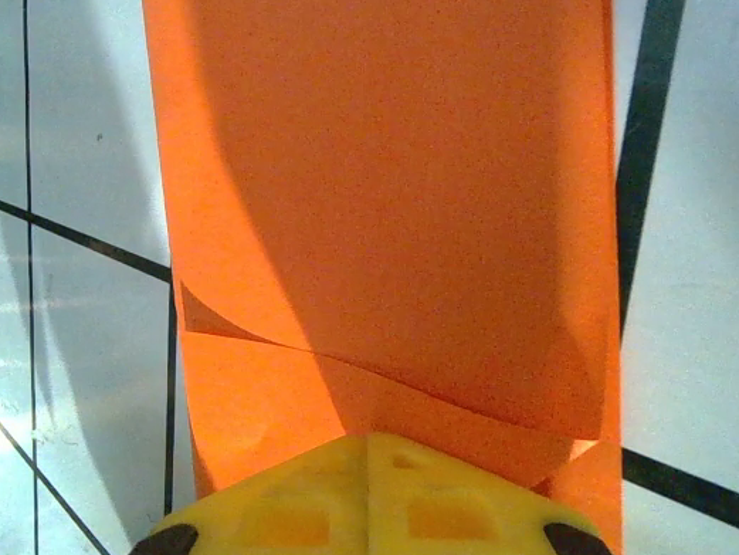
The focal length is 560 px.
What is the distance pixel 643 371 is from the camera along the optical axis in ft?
0.22

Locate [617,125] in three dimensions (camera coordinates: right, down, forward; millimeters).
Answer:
(29, -18, 66)

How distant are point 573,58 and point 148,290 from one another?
117 mm

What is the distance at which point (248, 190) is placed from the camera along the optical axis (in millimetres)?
109

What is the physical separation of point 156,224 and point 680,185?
4.55 inches

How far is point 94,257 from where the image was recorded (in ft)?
0.54

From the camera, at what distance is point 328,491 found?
0.07 metres

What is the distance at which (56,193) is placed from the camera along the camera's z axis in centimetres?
17.9

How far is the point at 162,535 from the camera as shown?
0.06 m

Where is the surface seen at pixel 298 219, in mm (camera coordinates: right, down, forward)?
(-13, -11, 101)

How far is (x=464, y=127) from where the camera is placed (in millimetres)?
78

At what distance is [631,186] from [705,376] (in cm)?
2.3

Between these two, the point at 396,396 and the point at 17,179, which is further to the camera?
the point at 17,179

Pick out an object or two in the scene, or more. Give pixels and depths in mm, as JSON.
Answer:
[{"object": "sheet", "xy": [385, 139], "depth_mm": 87}]

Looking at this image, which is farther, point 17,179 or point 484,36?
point 17,179

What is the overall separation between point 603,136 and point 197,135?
0.275 feet

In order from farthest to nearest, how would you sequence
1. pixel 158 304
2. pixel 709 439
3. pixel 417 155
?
1. pixel 158 304
2. pixel 417 155
3. pixel 709 439

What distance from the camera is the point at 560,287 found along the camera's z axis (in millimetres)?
72
